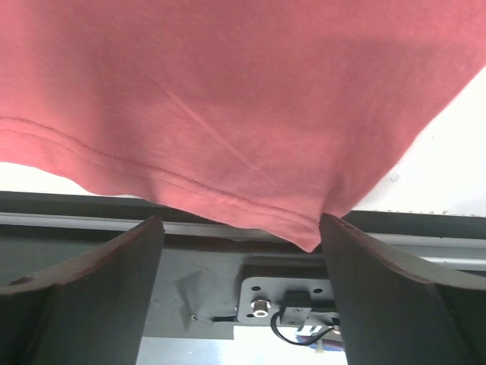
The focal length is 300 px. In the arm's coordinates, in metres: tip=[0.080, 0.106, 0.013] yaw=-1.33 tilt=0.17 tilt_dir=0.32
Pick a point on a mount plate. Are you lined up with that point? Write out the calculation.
Mount plate: at (288, 296)
Where the gripper would land: (243, 214)
Error right in the picture ~ 0.031 m
Error up in the picture ~ -0.088 m
Picture right, in the arm's axes = (cos(yaw), sin(yaw)) = (cos(-1.33), sin(-1.33)) = (0.238, -0.971)
Picture up, in the arm's axes = (-sin(yaw), cos(yaw)) = (0.971, 0.238)
Move = error right * picture right + error up * picture up = 0.031 * (0.238, -0.971) + (-0.088) * (0.971, 0.238) = (-0.078, -0.051) m
Goal = tip + move = (0.080, 0.106) + (-0.078, -0.051) = (0.002, 0.055) m
Length of the move = sqrt((-0.078)**2 + (-0.051)**2) = 0.093 m
Lined up (within 0.02 m)? 0.093 >= 0.02, so no
